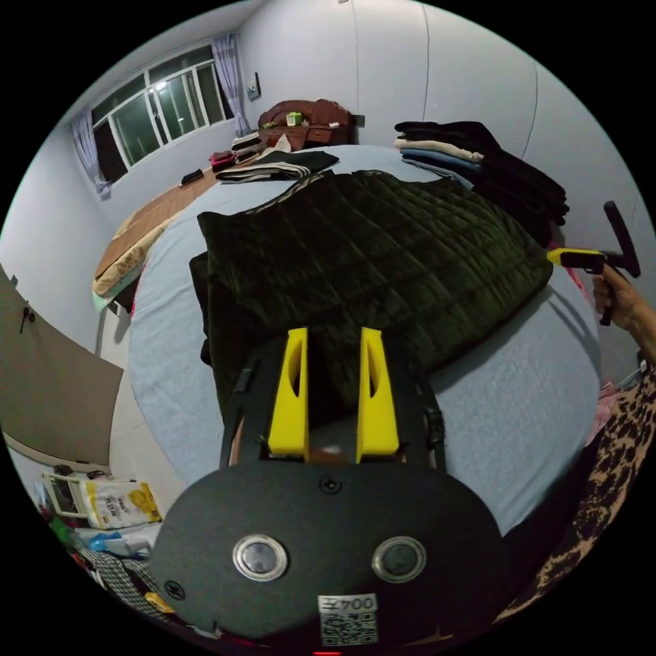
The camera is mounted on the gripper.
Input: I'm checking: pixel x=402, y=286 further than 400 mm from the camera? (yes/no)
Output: No
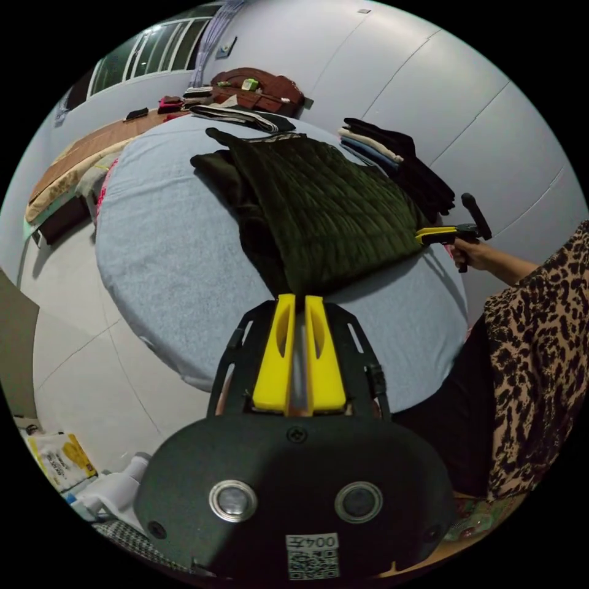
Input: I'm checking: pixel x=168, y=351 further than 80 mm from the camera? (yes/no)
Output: Yes
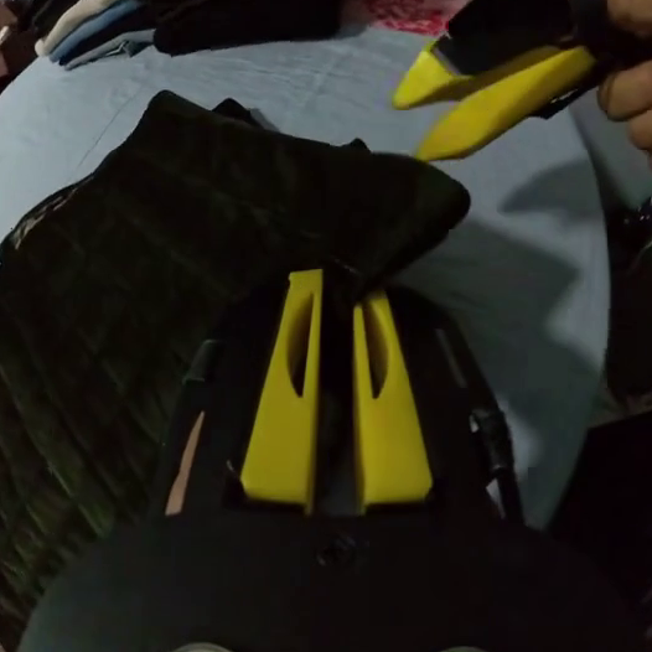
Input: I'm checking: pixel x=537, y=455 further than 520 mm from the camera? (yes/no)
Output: No
